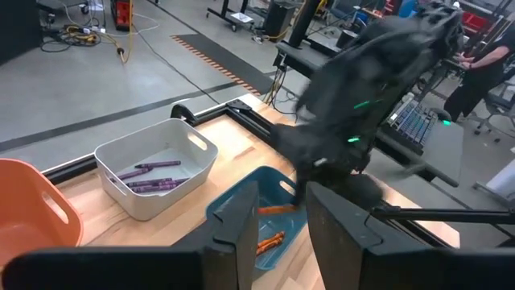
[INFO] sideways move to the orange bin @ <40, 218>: Left 32.5 centimeters.
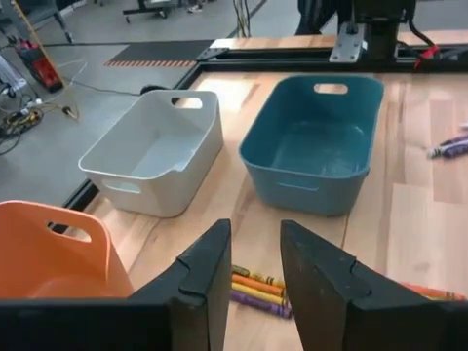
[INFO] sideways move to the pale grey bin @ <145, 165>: Left 14.3 centimeters.
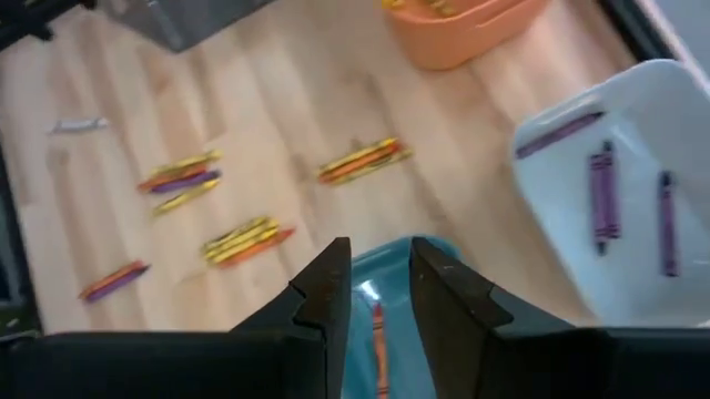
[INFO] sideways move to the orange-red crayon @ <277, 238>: Left 9.2 centimeters.
